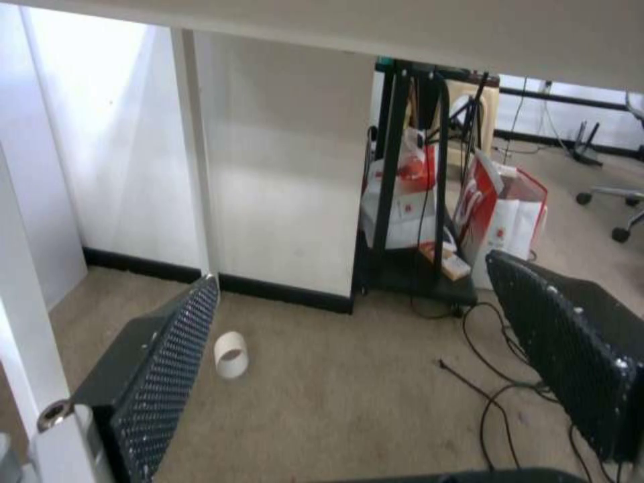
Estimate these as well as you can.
* **viewer distance to the surface at (x=592, y=142):** 103.4 inches.
* **viewer distance to the surface at (x=471, y=349):** 37.8 inches.
* **viewer distance to the surface at (x=49, y=435):** 2.6 inches.
* **viewer distance to the surface at (x=182, y=143):** 33.8 inches.
* **viewer distance to the surface at (x=602, y=153):** 104.2 inches.
* **viewer distance to the surface at (x=92, y=45):** 30.8 inches.
* **3D dist the surface at (x=49, y=435) to the surface at (x=592, y=142):** 135.7 inches.
